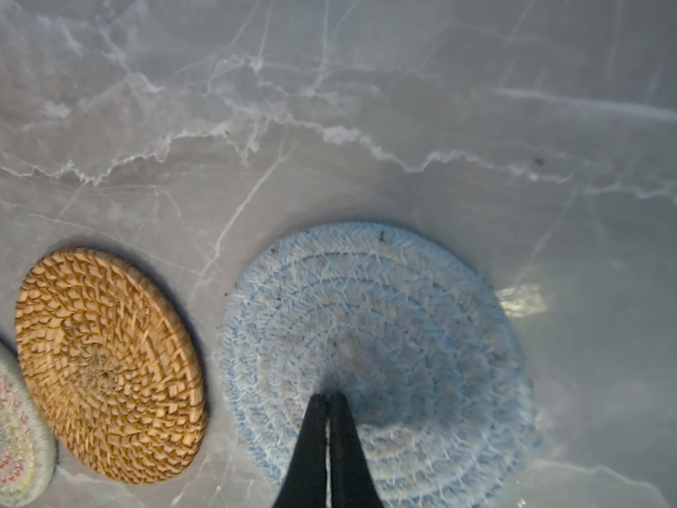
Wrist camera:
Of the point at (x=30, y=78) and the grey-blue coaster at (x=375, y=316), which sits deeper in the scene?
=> the point at (x=30, y=78)
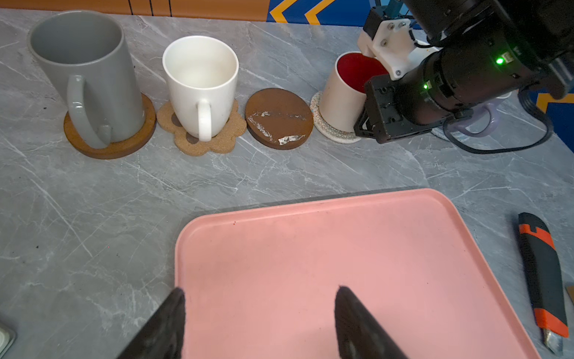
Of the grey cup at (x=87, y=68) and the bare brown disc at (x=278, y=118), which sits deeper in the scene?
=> the bare brown disc
